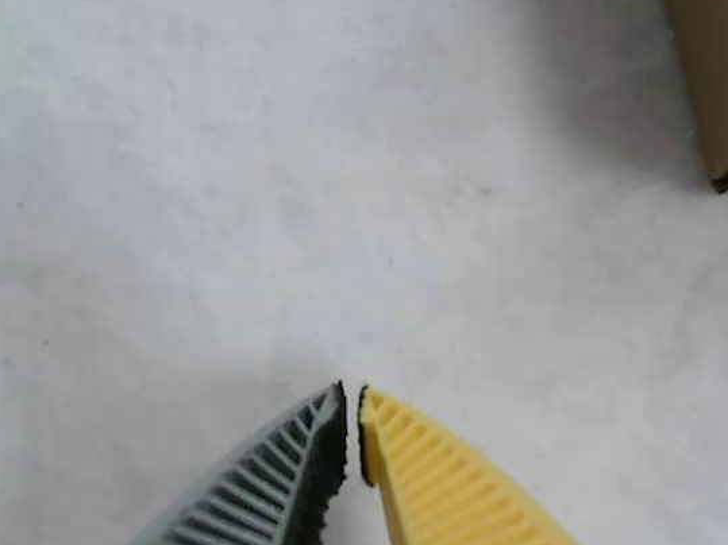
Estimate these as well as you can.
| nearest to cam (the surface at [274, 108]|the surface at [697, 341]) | the surface at [697, 341] |
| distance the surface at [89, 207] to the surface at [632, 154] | 0.165 meters |
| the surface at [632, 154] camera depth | 0.175 meters |
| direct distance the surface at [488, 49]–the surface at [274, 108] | 0.068 meters |
